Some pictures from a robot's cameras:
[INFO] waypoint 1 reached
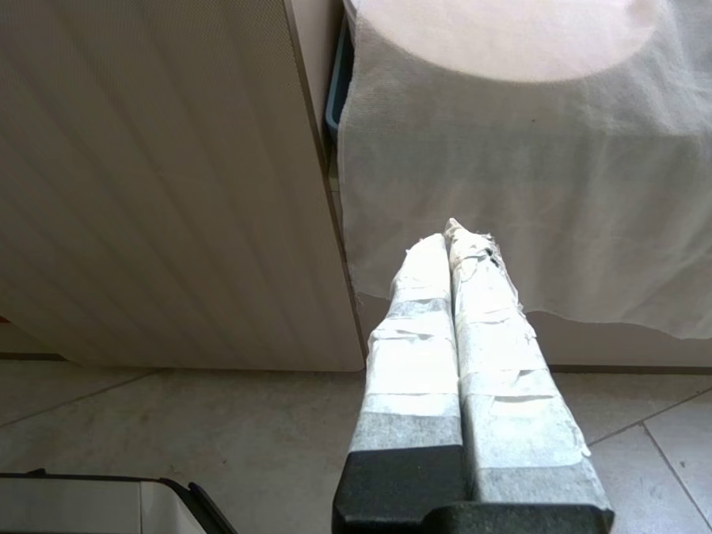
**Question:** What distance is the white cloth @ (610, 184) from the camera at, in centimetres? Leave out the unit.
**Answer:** 35.6

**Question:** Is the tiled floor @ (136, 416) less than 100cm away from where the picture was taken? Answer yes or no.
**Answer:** Yes

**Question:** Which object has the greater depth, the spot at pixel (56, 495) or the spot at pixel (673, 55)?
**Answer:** spot at pixel (56, 495)

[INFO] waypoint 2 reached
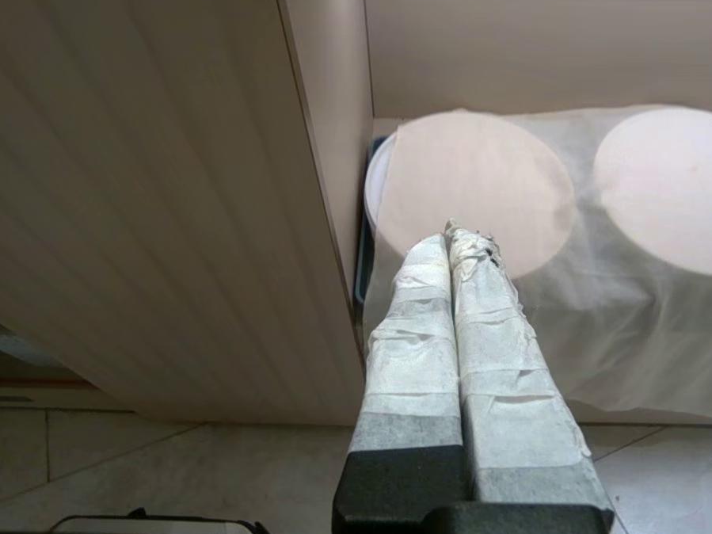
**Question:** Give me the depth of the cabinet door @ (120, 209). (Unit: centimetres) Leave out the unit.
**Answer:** 39.8

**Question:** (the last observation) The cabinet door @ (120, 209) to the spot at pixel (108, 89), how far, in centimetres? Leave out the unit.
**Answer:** 12.0

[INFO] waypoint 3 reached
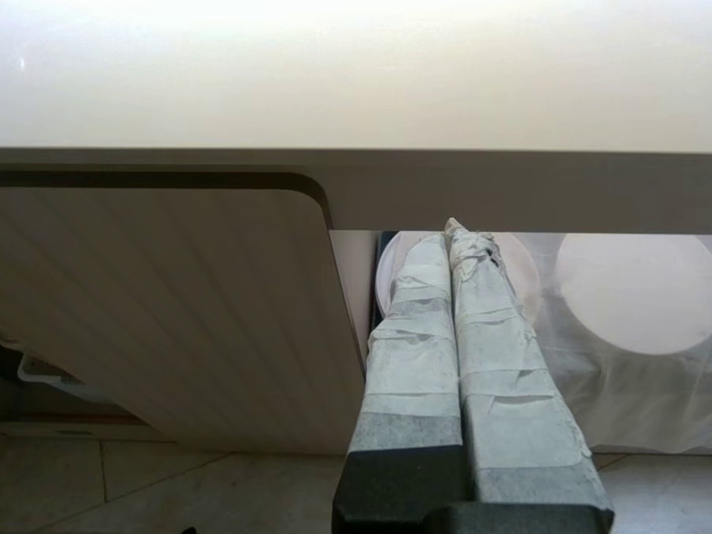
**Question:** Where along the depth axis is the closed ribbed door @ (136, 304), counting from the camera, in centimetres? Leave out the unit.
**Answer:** 52.2

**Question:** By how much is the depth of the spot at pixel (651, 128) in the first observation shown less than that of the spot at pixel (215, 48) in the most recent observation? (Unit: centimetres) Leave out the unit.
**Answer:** 5.8

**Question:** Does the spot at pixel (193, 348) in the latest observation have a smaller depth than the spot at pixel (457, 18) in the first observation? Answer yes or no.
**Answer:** No

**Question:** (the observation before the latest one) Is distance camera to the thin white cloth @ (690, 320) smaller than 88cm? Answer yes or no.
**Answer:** Yes

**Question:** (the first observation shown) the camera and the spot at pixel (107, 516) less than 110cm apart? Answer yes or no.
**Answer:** Yes

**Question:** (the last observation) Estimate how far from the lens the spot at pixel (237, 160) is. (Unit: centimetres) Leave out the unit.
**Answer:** 33.2

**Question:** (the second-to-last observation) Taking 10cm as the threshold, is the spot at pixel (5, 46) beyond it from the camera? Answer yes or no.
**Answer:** Yes

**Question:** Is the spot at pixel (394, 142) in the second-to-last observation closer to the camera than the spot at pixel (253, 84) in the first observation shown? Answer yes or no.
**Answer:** No

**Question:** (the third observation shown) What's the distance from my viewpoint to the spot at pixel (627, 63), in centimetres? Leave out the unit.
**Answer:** 33.8

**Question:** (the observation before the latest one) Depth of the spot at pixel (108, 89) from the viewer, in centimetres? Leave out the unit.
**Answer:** 29.9

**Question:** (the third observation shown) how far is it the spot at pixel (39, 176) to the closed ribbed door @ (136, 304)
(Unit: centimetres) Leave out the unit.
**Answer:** 18.0

